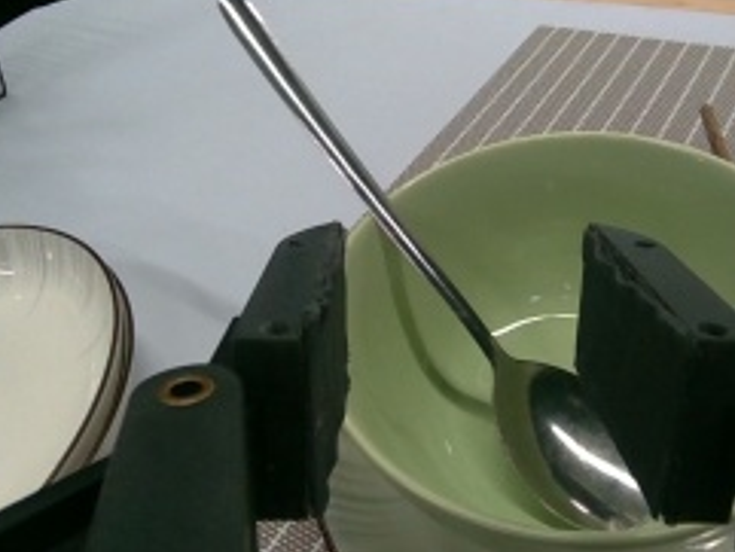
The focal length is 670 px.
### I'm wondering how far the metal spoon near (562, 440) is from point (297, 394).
10.7 cm

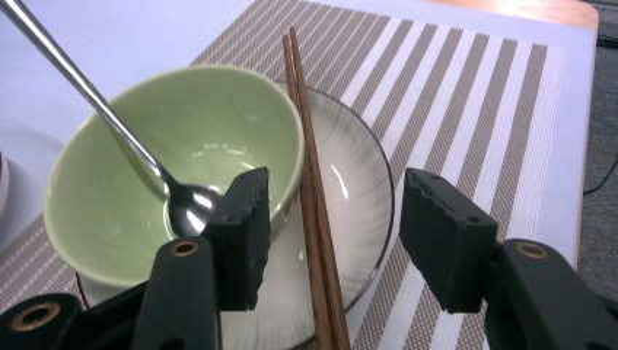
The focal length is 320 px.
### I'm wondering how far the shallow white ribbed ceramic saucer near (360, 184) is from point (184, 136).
11.5 cm

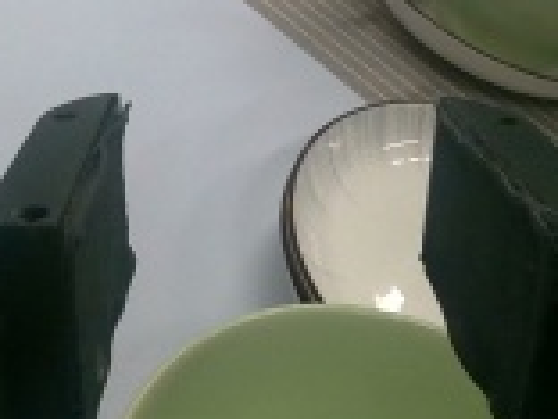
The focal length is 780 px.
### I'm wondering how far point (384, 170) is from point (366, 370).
16.3 cm

